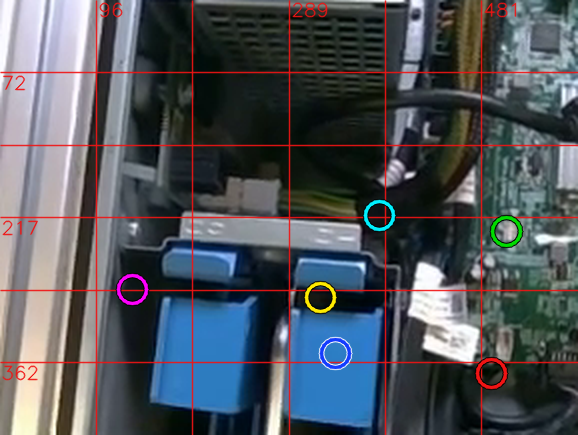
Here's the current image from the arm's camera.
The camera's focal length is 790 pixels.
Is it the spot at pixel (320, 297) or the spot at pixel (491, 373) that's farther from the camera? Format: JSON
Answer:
{"value": "spot at pixel (491, 373)"}
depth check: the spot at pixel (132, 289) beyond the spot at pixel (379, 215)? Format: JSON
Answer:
{"value": false}
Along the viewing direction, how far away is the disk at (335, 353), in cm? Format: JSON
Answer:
{"value_cm": 18.7}
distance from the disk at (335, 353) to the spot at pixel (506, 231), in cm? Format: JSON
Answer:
{"value_cm": 15.7}
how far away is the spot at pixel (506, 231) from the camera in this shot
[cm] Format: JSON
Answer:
{"value_cm": 32.1}
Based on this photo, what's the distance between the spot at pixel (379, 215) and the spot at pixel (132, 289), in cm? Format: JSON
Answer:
{"value_cm": 9.5}
